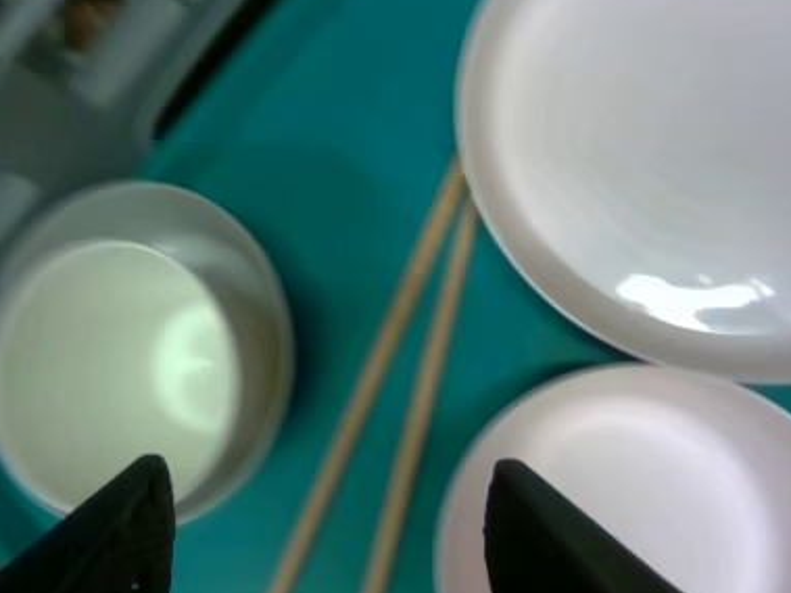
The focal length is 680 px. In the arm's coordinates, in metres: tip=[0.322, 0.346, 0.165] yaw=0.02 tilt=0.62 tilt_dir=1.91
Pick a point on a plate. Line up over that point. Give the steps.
Plate: pixel (729, 92)
Going straight down, the gripper lands at: (423, 406)
Error right in the image ≈ 0.111 m
Error up in the image ≈ 0.112 m
Image right, in the arm's axes = (cos(yaw), sin(yaw)) = (cos(0.02), sin(0.02)) = (1.000, 0.020)
Image up, in the arm's axes = (-sin(yaw), cos(yaw)) = (-0.020, 1.000)
Move = error right * image right + error up * image up = 0.111 * (1.000, 0.020) + 0.112 * (-0.020, 1.000) = (0.109, 0.114) m
New position = tip + move = (0.322, 0.346) + (0.109, 0.114) = (0.431, 0.460) m
Length of the move = sqrt(0.109^2 + 0.114^2) = 0.158 m
Lined up already (within 0.02 m)? 0.158 >= 0.02, so no
